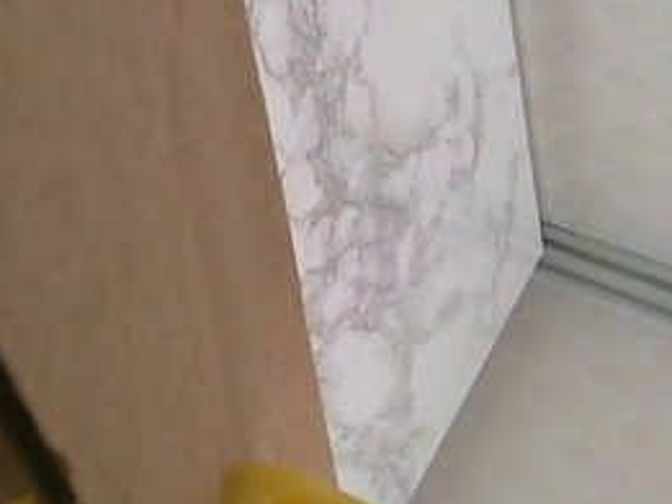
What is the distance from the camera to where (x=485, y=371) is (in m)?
0.862

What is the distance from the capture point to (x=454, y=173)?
59.7 centimetres

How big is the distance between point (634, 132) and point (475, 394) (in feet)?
0.874

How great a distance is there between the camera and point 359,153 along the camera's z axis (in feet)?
1.559

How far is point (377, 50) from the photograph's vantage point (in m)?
0.452

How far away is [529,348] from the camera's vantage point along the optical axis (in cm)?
86.3

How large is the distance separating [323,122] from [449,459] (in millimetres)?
467

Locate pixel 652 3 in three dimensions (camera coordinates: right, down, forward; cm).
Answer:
(17.2, -13.7, 57.1)

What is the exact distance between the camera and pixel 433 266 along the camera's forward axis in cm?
62.4

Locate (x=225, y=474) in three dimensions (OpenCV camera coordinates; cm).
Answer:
(-0.9, 1.9, 8.5)

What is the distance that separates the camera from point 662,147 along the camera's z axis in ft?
2.279

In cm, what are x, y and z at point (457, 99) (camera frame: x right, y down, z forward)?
(6.4, -8.4, 55.8)

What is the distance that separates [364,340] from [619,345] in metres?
0.353

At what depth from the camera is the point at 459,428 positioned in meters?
0.844

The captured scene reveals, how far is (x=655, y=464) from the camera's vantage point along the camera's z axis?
80.2 cm

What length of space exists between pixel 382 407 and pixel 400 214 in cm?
14.7
